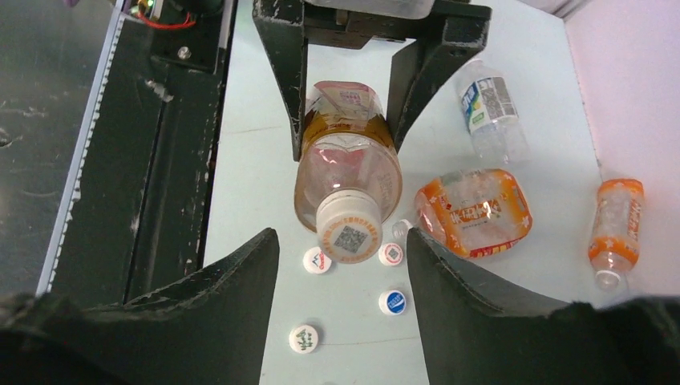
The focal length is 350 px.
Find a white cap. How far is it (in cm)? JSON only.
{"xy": [348, 212], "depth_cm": 14.8}
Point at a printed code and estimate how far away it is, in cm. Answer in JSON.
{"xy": [350, 240], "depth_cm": 15.3}
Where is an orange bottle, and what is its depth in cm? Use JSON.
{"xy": [615, 244], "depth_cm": 54.3}
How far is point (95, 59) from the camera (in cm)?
37.6
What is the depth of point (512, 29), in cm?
69.7
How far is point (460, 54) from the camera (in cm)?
16.0
